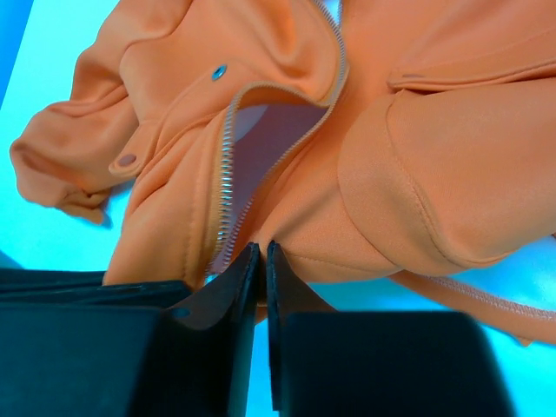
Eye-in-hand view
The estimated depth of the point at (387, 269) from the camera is 0.153 meters.
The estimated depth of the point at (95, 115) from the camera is 0.424 meters.
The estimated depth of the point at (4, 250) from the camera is 0.511 meters.
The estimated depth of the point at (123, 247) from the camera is 0.137 meters.
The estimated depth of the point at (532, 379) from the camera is 0.231 meters.
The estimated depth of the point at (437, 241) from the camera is 0.147 meters.
